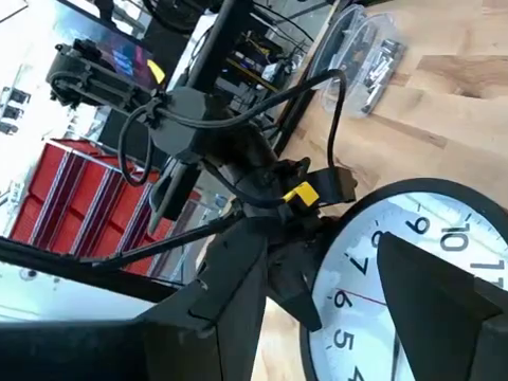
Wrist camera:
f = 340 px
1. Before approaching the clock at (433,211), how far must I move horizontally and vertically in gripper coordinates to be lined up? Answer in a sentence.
Move 98 millimetres to the right and 52 millimetres down.
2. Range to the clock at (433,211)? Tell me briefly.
Roughly 266 millimetres.
